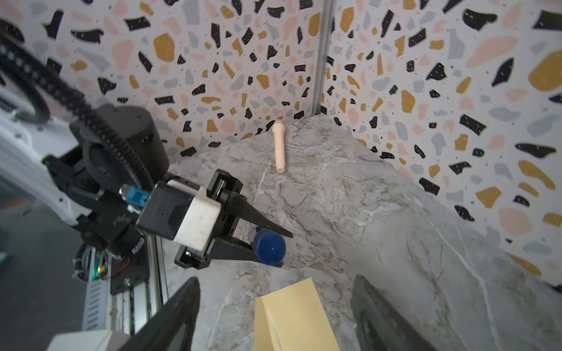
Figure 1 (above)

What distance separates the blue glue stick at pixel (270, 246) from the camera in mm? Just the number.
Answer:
164
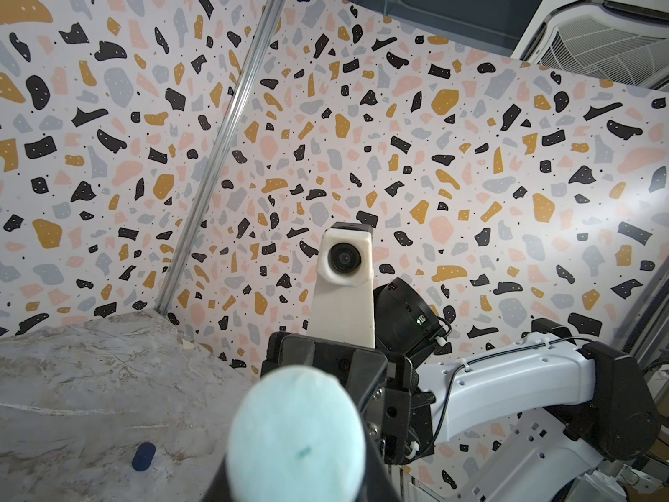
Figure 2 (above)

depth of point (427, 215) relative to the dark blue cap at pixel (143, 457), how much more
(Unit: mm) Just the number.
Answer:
346
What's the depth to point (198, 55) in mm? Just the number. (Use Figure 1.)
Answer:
600
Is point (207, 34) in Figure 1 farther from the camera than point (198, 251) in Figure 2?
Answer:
No
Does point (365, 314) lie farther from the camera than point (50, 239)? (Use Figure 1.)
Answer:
No
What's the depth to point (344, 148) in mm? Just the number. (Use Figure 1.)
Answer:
719
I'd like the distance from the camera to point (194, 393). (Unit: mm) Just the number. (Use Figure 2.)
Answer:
548
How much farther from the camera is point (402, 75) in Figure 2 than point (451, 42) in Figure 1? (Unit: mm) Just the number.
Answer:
291
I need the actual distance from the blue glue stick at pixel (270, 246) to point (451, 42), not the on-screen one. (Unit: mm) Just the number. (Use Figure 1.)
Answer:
592
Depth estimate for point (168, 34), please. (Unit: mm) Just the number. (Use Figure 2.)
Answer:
539
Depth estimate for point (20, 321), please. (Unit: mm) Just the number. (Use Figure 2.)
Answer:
469
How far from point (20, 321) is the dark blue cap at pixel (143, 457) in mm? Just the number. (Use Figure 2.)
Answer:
372
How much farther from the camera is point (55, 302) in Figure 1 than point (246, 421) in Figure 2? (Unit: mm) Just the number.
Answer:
331
